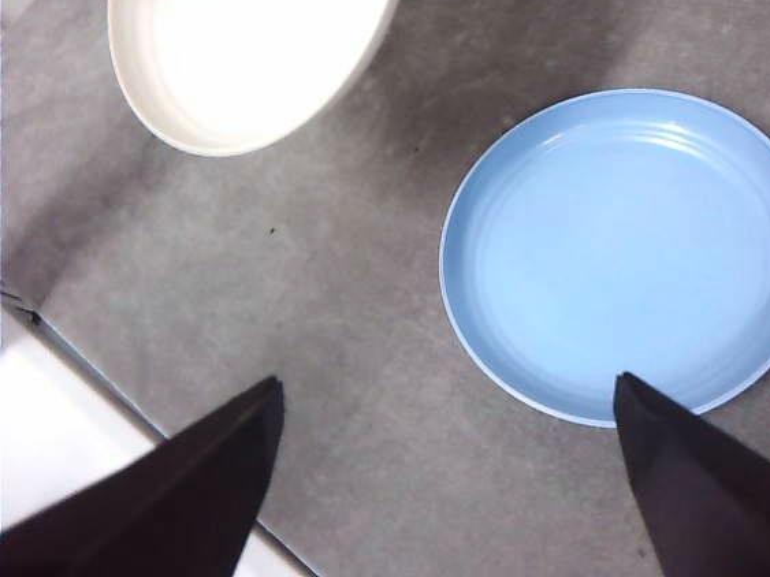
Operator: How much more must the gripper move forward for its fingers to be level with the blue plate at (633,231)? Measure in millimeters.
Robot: 232 mm
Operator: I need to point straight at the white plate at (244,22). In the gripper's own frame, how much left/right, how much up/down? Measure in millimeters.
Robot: 109 mm left; 64 mm up
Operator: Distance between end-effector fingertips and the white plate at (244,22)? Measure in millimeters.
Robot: 276 mm
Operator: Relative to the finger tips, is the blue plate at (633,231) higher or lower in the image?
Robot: higher
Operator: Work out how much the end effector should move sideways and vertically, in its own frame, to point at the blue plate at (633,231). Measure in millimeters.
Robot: 107 mm right; 49 mm down
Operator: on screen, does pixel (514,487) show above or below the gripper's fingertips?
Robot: below
